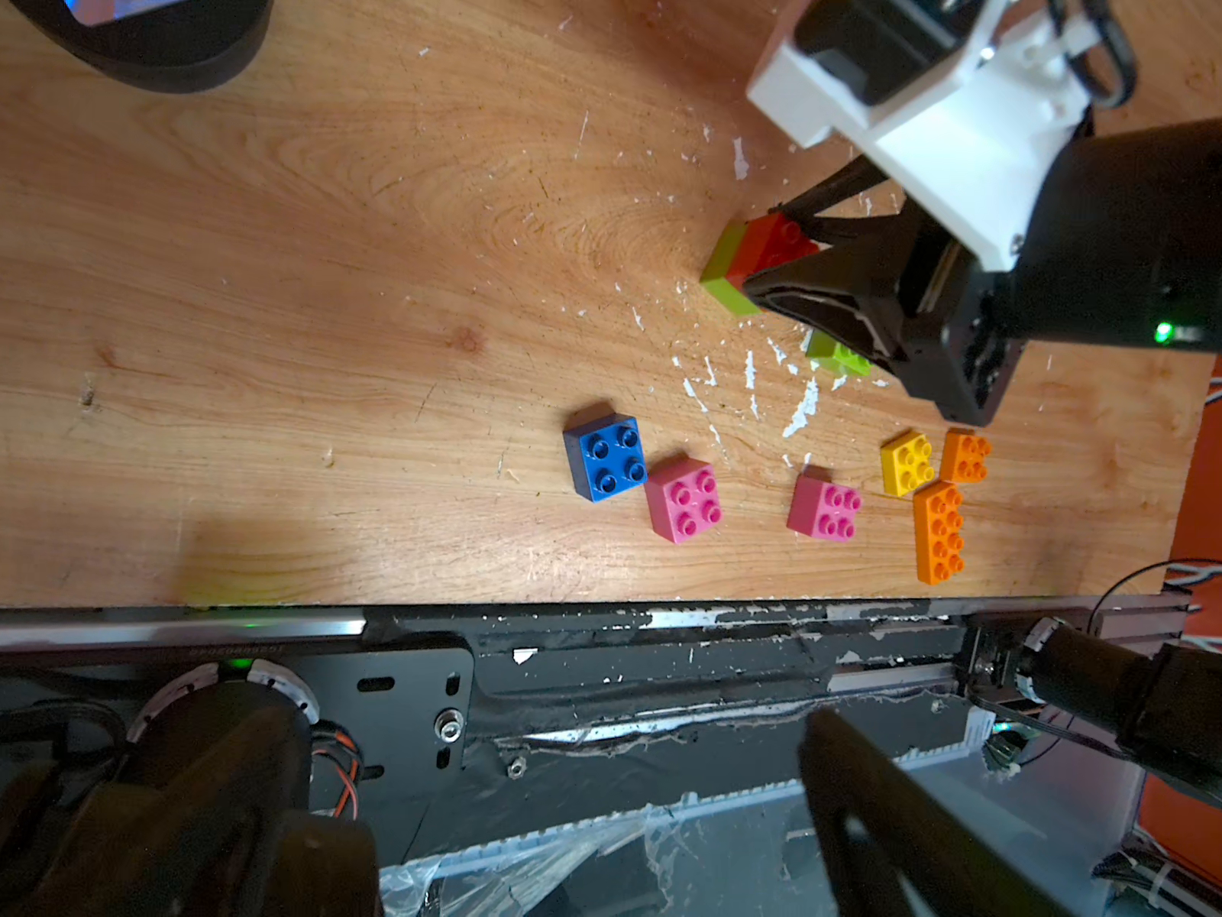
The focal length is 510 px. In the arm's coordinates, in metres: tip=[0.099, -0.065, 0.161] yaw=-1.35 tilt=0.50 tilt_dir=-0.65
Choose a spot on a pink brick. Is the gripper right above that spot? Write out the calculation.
Pink brick: pixel (684, 504)
Going straight down, the gripper lands at: (413, 515)
Offset right in the picture ≈ 0.131 m
Offset up in the picture ≈ -0.004 m
Picture right, in the arm's axes = (cos(yaw), sin(yaw)) = (cos(-1.35), sin(-1.35)) = (0.219, -0.976)
Picture up, in the arm's axes = (-sin(yaw), cos(yaw)) = (0.976, 0.219)
Move = offset right × picture right + offset up × picture up = 0.131 × (0.219, -0.976) + (-0.004) × (0.976, 0.219) = (0.025, -0.129) m
New position = tip + move = (0.099, -0.065) + (0.025, -0.129) = (0.124, -0.194) m
Length of the move = √(0.025² + (-0.129)²) = 0.131 m
Lined up (within 0.02 m)? 0.131 ≥ 0.02, so no
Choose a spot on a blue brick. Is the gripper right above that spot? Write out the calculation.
Blue brick: pixel (603, 444)
Going straight down, the gripper lands at: (413, 515)
Offset right in the picture ≈ 0.085 m
Offset up in the picture ≈ 0.028 m
Picture right, in the arm's axes = (cos(yaw), sin(yaw)) = (cos(-1.35), sin(-1.35)) = (0.219, -0.976)
Picture up, in the arm's axes = (-sin(yaw), cos(yaw)) = (0.976, 0.219)
Move = offset right × picture right + offset up × picture up = 0.085 × (0.219, -0.976) + 0.028 × (0.976, 0.219) = (0.046, -0.077) m
New position = tip + move = (0.099, -0.065) + (0.046, -0.077) = (0.145, -0.142) m
Length of the move = √(0.046² + (-0.077)²) = 0.090 m
Lined up (within 0.02 m)? 0.090 ≥ 0.02, so no
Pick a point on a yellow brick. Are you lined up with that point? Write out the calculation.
Yellow brick: pixel (909, 472)
Going straight down, the gripper lands at: (413, 515)
Offset right in the picture ≈ 0.322 m
Offset up in the picture ≈ -0.007 m, ignoring height (the point only appears above the landing spot because of the viewpoint)
Picture right, in the arm's axes = (cos(yaw), sin(yaw)) = (cos(-1.35), sin(-1.35)) = (0.219, -0.976)
Picture up, in the arm's axes = (-sin(yaw), cos(yaw)) = (0.976, 0.219)
Move = offset right × picture right + offset up × picture up = 0.322 × (0.219, -0.976) + (-0.007) × (0.976, 0.219) = (0.064, -0.316) m
New position = tip + move = (0.099, -0.065) + (0.064, -0.316) = (0.163, -0.381) m
Length of the move = √(0.064² + (-0.316)²) = 0.322 m
Lined up (within 0.02 m)? 0.322 ≥ 0.02, so no
